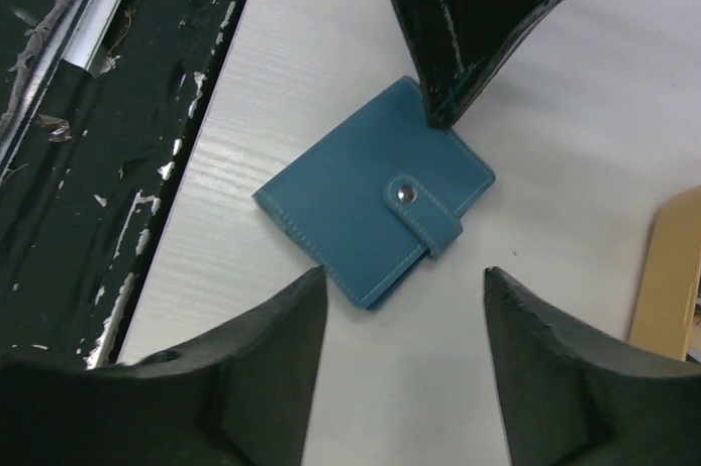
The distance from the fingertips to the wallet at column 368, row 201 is 63 millimetres.
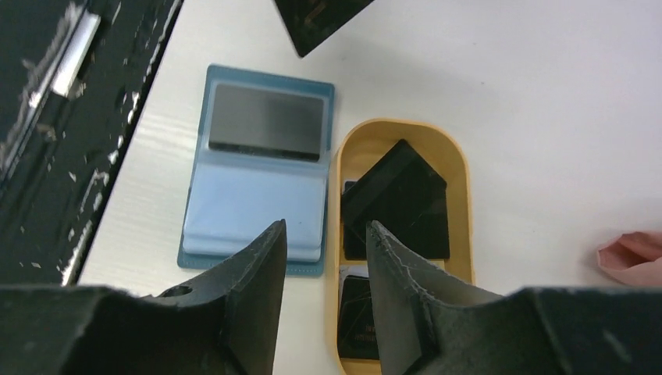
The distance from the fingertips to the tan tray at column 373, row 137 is 131 millimetres.
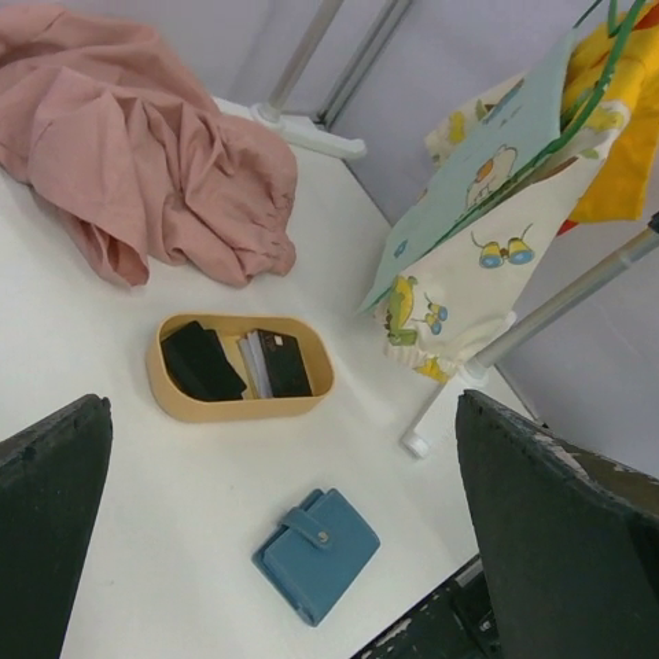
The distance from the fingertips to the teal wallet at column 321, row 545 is 405 millimetres.
